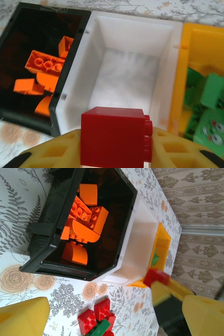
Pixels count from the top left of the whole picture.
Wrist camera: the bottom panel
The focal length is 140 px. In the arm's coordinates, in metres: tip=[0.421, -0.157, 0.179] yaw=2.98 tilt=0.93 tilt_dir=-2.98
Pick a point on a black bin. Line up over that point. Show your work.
Black bin: pixel (42, 246)
Where the gripper would land: (38, 269)
Offset right in the image ≈ -0.001 m
Offset up in the image ≈ 0.029 m
Image right, in the arm's axes = (cos(yaw), sin(yaw)) = (cos(2.98), sin(2.98)) = (-0.987, 0.161)
Image up, in the arm's axes = (-sin(yaw), cos(yaw)) = (-0.161, -0.987)
Move = offset right × image right + offset up × image up = -0.001 × (-0.987, 0.161) + 0.029 × (-0.161, -0.987) = (-0.004, -0.029) m
New position = tip + move = (0.421, -0.157) + (-0.004, -0.029) = (0.417, -0.186) m
Distance to move = √((-0.004)² + (-0.029)²) = 0.029 m
Already lined up (within 0.02 m)? 0.029 ≥ 0.02, so no
